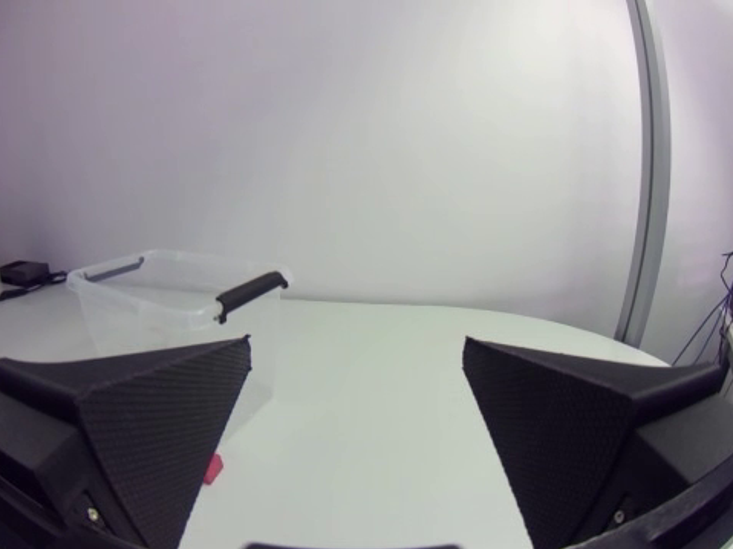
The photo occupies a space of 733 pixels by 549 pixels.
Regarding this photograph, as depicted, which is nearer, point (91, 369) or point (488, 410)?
point (91, 369)

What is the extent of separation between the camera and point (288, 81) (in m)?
0.69

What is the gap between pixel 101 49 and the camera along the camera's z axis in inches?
25.59

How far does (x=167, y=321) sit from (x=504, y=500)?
361mm

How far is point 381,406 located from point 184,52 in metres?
0.92

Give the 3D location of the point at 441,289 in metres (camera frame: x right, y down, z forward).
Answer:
(0.180, 0.038, 0.825)

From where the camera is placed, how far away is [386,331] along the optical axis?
671 millimetres

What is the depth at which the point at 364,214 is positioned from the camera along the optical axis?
781 mm

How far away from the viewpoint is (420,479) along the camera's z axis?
314 millimetres

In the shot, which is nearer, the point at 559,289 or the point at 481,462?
the point at 481,462

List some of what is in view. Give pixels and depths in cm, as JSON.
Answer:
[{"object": "container", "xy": [161, 294], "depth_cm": 49.3}]

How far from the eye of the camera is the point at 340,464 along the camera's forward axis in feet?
1.10

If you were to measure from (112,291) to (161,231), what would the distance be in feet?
1.95

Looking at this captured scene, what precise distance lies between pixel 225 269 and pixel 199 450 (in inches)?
16.55

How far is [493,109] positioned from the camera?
69.6 centimetres

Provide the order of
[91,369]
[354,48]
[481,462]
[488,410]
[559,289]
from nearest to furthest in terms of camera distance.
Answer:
[91,369]
[488,410]
[481,462]
[354,48]
[559,289]

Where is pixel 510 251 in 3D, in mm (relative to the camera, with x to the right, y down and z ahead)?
(348, -53, 792)

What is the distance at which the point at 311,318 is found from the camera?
0.71 meters
